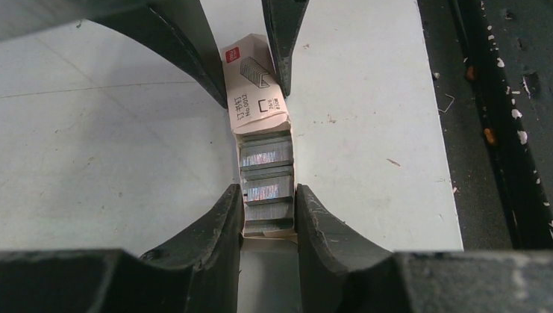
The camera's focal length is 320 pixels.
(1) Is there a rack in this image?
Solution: no
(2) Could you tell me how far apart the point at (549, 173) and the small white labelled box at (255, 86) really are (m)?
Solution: 0.141 meters
